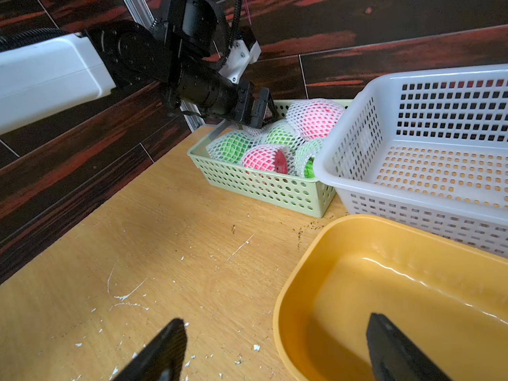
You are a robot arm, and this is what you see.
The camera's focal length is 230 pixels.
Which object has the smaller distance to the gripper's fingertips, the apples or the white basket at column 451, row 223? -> The white basket.
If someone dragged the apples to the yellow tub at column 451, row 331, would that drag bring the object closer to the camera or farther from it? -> Closer.
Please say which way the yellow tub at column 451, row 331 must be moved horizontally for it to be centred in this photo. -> Left.
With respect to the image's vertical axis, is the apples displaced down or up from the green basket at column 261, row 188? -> Up.
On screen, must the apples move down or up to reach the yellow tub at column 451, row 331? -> Down.
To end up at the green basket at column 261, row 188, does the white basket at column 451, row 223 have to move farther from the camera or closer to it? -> Farther.
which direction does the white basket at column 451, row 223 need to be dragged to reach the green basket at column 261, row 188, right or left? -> Left.
